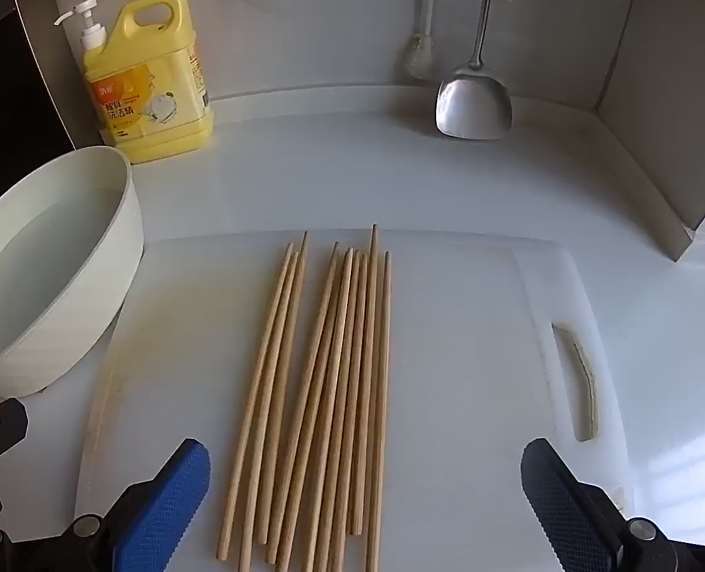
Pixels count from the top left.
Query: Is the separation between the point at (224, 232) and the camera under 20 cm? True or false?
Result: False
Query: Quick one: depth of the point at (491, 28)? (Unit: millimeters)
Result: Estimated at 403 mm.
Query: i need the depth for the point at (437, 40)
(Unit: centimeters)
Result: It's about 42.0 cm away.
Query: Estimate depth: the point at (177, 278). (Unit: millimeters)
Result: Roughly 312 mm.
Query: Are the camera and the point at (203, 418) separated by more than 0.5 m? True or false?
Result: False
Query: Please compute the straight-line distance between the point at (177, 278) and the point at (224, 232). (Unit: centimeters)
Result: It's about 6.5 cm.
